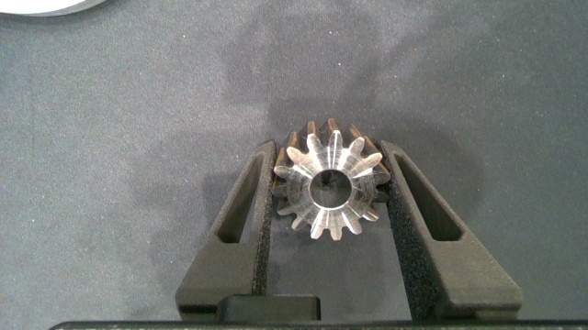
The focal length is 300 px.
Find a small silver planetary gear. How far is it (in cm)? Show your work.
Location: (332, 173)
Edge pixels: (275, 165), (376, 194)
Size in pixels = √((376 - 275)² + (194 - 165)²) = 105 px
Real size ≈ 3.8 cm
Depth = focal length × real size / size in pixels = 300 × 3.8 / 105 = 10.9 cm
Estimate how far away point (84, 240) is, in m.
0.146
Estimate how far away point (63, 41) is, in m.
0.117
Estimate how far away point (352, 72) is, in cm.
11.6
